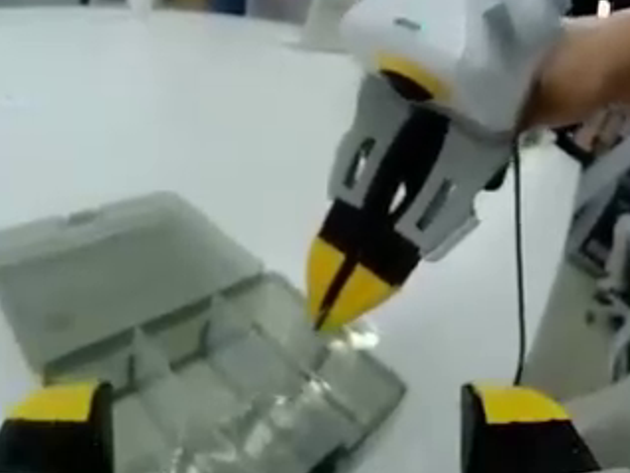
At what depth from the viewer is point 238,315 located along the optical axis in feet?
0.87

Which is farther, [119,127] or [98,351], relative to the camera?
[119,127]

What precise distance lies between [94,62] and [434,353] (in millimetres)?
634

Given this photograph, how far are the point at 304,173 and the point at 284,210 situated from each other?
0.09 meters

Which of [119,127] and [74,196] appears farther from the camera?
[119,127]

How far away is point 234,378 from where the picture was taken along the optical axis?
250 mm

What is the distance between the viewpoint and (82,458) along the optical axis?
0.07 m

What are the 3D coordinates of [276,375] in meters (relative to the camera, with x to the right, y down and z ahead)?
(-0.024, 0.091, 0.265)

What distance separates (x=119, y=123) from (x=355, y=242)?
0.37 meters

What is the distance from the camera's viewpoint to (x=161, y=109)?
504 mm

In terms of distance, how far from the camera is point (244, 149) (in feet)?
1.63

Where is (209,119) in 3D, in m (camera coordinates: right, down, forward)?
(-0.138, -0.153, 0.527)

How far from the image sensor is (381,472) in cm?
23.1

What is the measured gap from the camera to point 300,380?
0.876 feet

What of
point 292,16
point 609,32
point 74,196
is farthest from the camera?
point 292,16

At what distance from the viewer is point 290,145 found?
1.800 ft

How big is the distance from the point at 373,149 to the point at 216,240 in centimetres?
14.9

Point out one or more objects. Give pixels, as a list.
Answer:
- clear box [203, 382]
